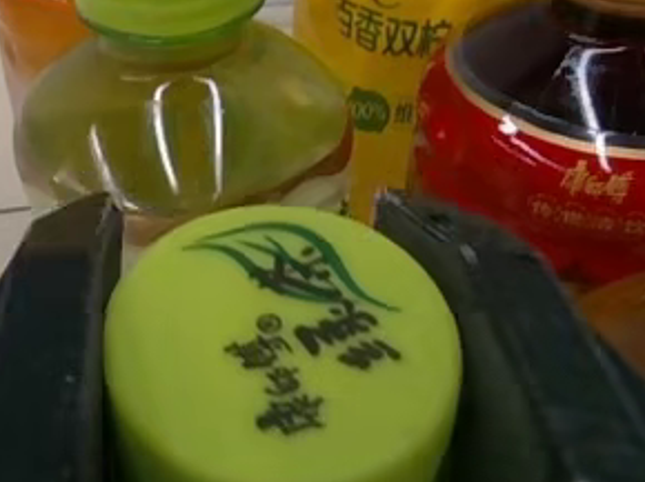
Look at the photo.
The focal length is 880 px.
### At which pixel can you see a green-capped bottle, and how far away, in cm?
x=276, y=383, 7.1 cm

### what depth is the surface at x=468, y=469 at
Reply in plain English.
7.5 cm, roughly.

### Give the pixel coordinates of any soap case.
No soap case in view, so I can't say.

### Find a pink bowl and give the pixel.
This photo doesn't show any pink bowl.

